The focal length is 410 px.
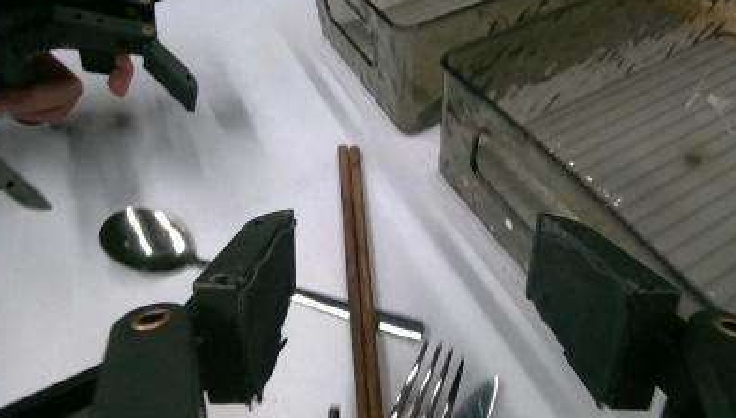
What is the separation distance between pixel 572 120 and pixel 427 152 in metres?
0.096

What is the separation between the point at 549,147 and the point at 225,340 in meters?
0.233

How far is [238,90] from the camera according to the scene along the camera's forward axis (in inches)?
12.42

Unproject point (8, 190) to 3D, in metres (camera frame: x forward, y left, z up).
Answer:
(0.188, 0.166, 0.009)

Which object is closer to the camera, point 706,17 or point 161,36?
point 706,17

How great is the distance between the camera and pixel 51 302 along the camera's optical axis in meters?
0.222

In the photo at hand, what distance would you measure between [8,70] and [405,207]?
0.238 metres

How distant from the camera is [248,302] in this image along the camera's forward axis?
0.068 metres

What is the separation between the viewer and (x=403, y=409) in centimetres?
17.2

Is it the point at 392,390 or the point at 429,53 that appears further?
the point at 429,53

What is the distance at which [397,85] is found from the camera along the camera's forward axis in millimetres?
239

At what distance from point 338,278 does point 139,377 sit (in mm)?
160

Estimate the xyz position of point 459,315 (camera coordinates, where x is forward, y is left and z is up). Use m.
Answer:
(0.193, -0.044, -0.051)

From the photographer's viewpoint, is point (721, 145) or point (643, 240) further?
point (721, 145)

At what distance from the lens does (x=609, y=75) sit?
10.56 inches

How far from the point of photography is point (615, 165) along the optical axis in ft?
0.770

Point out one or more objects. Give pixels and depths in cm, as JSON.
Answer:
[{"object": "paired chopsticks", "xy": [358, 265], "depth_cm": 20.6}, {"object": "fork tines", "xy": [429, 388], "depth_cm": 17.6}]

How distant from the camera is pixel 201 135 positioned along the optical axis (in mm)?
289
